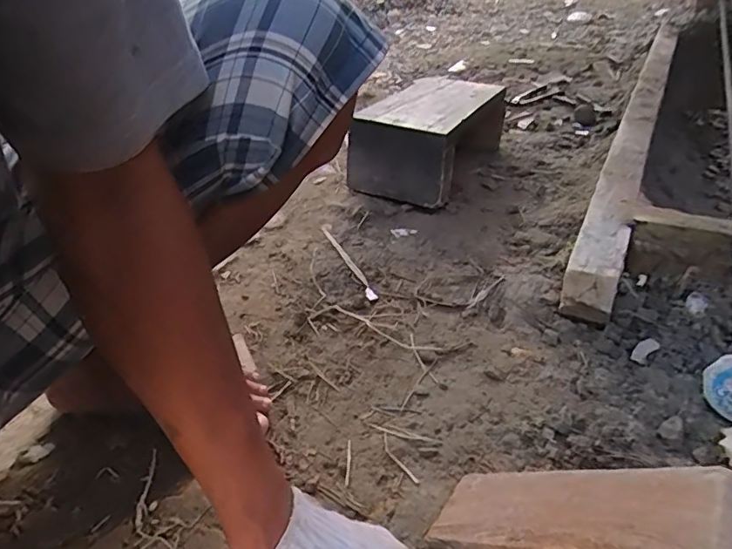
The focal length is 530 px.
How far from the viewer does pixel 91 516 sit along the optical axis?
0.50 metres

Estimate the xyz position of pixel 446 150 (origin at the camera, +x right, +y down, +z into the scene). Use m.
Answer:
(0.136, -0.210, 0.905)

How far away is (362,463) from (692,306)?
1.527 ft

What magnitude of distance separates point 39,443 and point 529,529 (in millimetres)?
504

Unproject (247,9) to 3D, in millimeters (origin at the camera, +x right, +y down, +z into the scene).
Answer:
(-77, -171, 340)

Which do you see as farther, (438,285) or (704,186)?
(704,186)

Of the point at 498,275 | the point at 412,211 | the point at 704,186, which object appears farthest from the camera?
the point at 704,186

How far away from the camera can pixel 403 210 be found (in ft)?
3.31

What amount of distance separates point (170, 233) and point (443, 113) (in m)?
0.78

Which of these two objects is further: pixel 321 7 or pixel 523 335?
pixel 523 335

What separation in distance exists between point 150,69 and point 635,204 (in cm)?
71.0

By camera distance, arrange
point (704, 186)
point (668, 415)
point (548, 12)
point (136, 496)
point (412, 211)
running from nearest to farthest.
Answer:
point (136, 496), point (668, 415), point (412, 211), point (704, 186), point (548, 12)

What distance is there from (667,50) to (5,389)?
178.7cm

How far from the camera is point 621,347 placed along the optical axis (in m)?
0.68

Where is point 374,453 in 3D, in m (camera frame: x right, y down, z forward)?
(0.009, 0.193, 0.575)

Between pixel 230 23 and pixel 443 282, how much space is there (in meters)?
0.55

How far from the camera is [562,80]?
5.446 ft

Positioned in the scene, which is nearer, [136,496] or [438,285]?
[136,496]

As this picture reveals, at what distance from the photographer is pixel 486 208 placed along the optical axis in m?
1.02

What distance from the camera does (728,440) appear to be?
1.875 ft

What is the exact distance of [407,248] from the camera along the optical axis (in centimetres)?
90.2

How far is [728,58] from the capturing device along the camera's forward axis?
1.23m

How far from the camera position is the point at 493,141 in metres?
1.23
